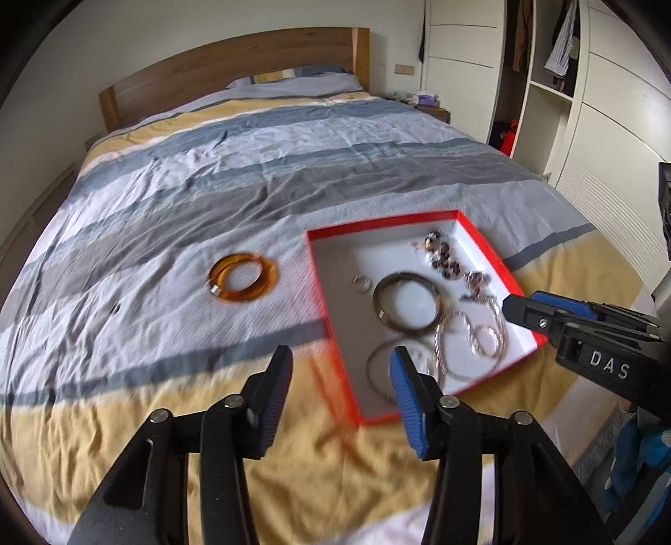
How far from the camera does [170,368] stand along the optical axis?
0.21 meters

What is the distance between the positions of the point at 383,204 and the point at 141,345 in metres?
0.38

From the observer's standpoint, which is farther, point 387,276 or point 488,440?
point 387,276

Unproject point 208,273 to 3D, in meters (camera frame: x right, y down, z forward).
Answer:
(-0.168, -0.015, 0.296)

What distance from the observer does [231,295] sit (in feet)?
0.89

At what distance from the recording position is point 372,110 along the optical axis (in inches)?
34.62

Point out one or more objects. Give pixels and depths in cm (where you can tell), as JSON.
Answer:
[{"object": "striped bedcover", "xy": [251, 167], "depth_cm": 50.9}, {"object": "small nightstand", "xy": [432, 109], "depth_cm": 140.6}, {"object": "wooden headboard", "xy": [235, 67]}, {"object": "amber bangle", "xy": [242, 282]}, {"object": "small ring", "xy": [363, 283]}, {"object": "dark bangle", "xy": [405, 302]}]

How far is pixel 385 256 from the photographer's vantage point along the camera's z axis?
1.011 feet

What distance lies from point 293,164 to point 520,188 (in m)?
0.51

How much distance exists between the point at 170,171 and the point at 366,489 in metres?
0.78

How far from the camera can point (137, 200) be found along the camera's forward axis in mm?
452

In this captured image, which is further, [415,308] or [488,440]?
[415,308]

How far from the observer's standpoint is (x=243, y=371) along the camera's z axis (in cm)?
21.7

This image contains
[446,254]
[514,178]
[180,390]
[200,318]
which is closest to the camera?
[180,390]

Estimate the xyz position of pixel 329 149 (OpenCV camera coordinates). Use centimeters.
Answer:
(-2.7, -32.2, 55.3)

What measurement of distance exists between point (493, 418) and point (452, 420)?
1.6cm

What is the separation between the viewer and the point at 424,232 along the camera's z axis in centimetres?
32.8

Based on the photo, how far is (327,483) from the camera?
154 millimetres
